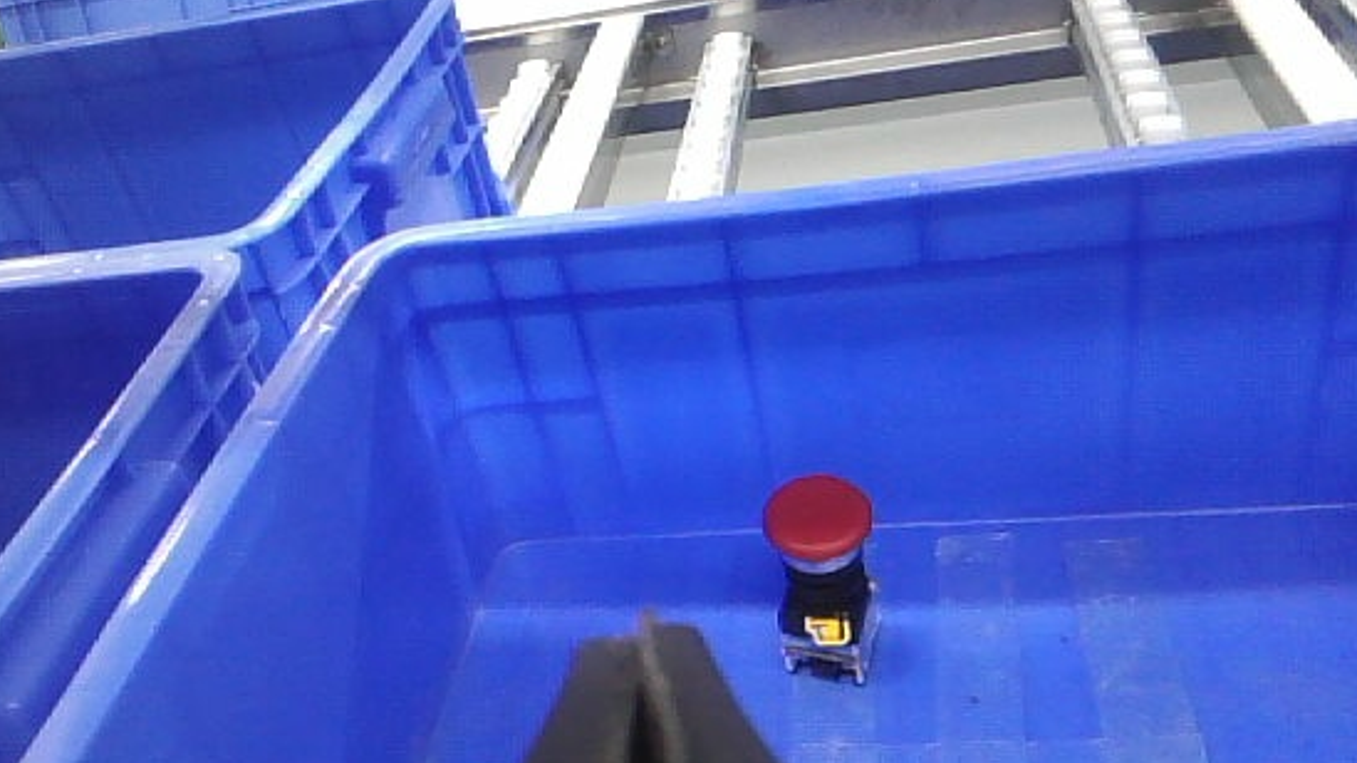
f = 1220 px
Given that the blue box at column 1110, row 382 won't move, must the red button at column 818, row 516 go left or right to reach it?

Right

Which direction on screen, down or up, brings the blue box at column 1110, row 382 to the red button?

Down

In terms of width, is the red button smaller than 90 millimetres? (Y/N)

Y

